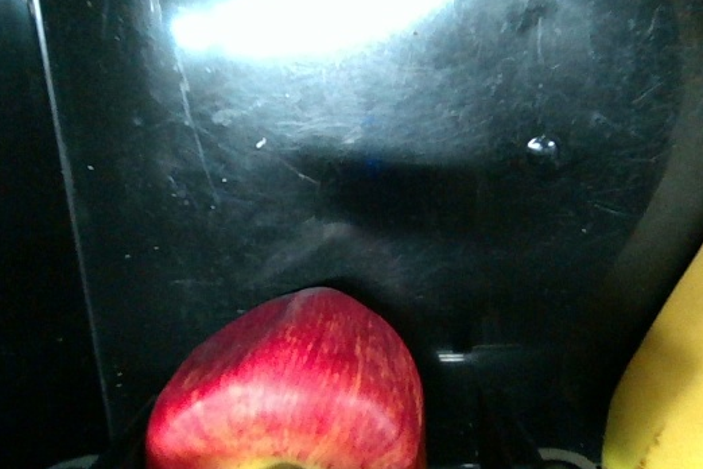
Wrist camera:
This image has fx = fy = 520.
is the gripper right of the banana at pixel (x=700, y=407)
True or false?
False.

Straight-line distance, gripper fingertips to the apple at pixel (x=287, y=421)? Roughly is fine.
Approx. 6 cm.

